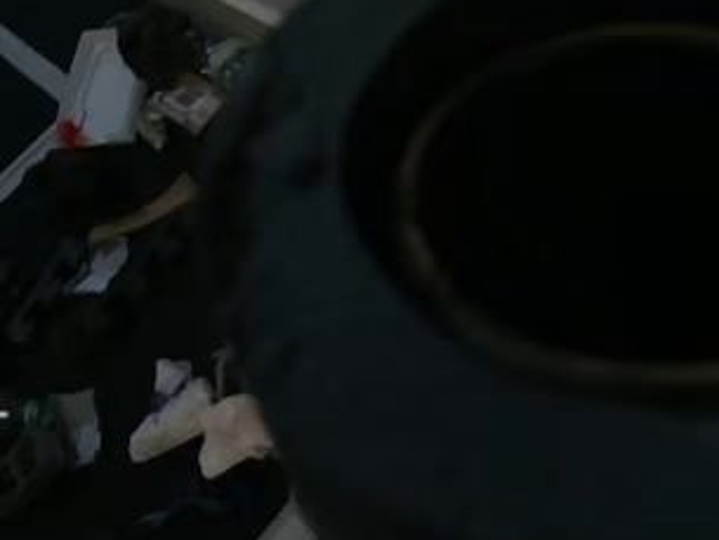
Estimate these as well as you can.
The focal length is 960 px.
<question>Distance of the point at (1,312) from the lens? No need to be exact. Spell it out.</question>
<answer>six hundred sixty-nine millimetres</answer>
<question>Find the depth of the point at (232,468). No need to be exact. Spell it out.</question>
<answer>five hundred sixty-three millimetres</answer>
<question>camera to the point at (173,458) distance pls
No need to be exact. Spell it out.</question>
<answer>five hundred eighty-six millimetres</answer>
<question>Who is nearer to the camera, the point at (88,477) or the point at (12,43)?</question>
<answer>the point at (88,477)</answer>
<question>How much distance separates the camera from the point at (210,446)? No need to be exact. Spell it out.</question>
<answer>five hundred fifty-eight millimetres</answer>
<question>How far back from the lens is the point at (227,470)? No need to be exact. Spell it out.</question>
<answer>five hundred fifty-seven millimetres</answer>
